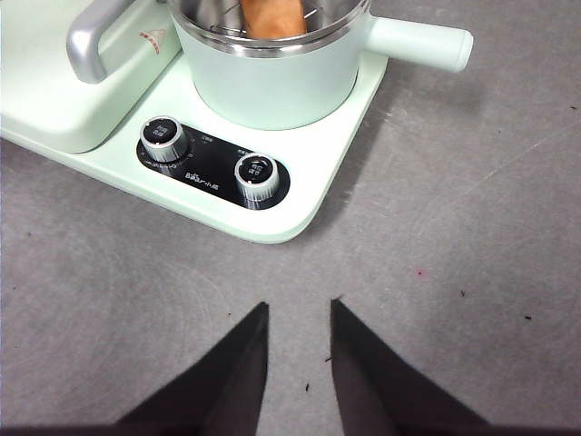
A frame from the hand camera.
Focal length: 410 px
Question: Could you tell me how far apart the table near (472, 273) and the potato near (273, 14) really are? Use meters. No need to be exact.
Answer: about 0.26 meters

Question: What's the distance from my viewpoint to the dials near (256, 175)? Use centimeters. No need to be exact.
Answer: about 31 centimeters

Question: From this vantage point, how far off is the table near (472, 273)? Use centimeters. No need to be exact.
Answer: about 35 centimeters

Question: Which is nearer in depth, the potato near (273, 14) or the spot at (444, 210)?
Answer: the potato near (273, 14)

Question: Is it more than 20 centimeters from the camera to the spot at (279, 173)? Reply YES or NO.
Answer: YES

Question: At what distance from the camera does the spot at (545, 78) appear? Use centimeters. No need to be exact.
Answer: about 45 centimeters

